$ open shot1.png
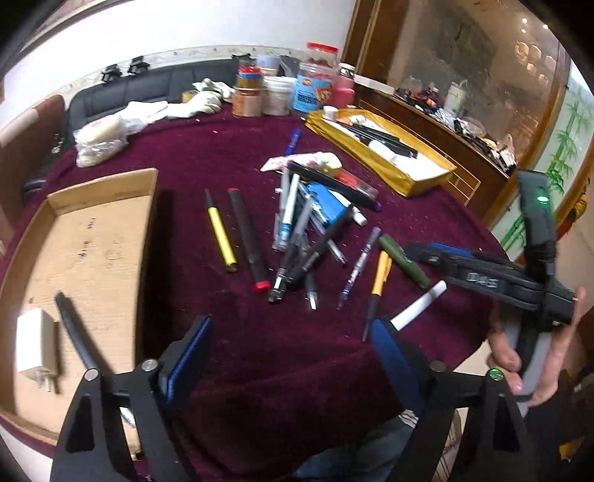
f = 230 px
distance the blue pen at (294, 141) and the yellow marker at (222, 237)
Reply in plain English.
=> Close to 29 cm.
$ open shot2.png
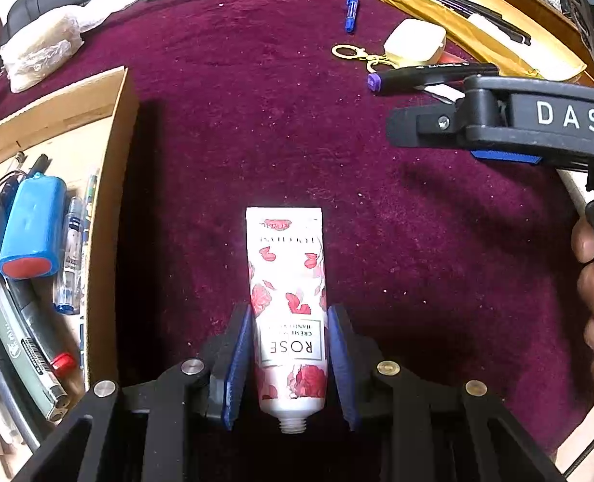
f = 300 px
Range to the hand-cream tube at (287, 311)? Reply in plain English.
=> Roughly 11 cm from the viewpoint.
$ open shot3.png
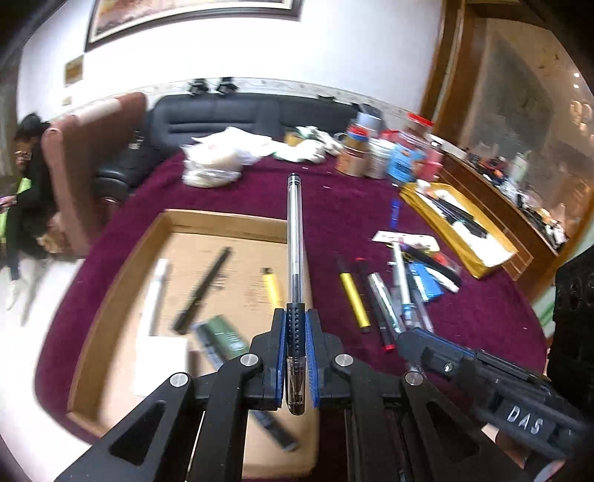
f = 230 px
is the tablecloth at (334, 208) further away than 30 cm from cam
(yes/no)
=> Yes.
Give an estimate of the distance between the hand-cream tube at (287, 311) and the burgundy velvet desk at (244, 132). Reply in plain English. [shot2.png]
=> It comes to 12 cm.
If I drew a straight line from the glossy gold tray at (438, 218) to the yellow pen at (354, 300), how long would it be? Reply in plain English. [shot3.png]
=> Around 34 cm, point to point.
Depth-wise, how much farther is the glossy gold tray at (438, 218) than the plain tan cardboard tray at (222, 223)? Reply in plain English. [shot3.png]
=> Around 13 cm, I think.
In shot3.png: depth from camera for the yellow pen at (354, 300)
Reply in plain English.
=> Its depth is about 28 cm.
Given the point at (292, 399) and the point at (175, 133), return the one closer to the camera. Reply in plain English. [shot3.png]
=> Closer: the point at (292, 399)
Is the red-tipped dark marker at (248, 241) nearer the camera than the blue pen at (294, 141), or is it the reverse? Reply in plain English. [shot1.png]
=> The red-tipped dark marker, by the look of it.
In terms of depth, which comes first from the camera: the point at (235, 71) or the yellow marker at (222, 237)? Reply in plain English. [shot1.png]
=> It's the yellow marker at (222, 237).
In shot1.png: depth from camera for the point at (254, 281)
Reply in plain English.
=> 20 cm.
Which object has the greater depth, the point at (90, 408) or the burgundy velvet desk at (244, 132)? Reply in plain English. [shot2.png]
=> The burgundy velvet desk at (244, 132), it's more distant.
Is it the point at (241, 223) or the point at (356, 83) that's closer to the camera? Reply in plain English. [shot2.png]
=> The point at (241, 223) is closest.
